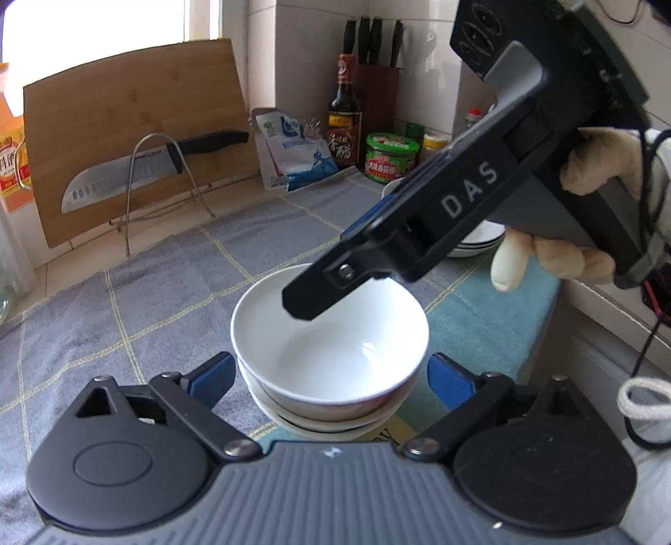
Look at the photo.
<question>farther from camera: the dark sauce bottle near <344, 112> or the wooden cutting board near <134, 125>?</question>
<answer>the dark sauce bottle</answer>
<question>Tell which is farther away: point <574, 172> or point <354, 127>.</question>
<answer>point <354, 127></answer>
<question>How long would a straight line from the wooden cutting board near <134, 125> to the dark sauce bottle near <344, 112> be (centimetres)?</question>
<answer>37.1 centimetres</answer>
<question>How far is point <300, 97> from where the picture was taken (centimetres)?</question>
<answer>56.7 centimetres</answer>
<question>Point <214, 60> or point <101, 115>, farther from camera?</question>
<answer>point <214, 60></answer>
<question>Estimate depth: point <303, 155>. Give it in centimetres.</question>
<answer>52.7 centimetres</answer>
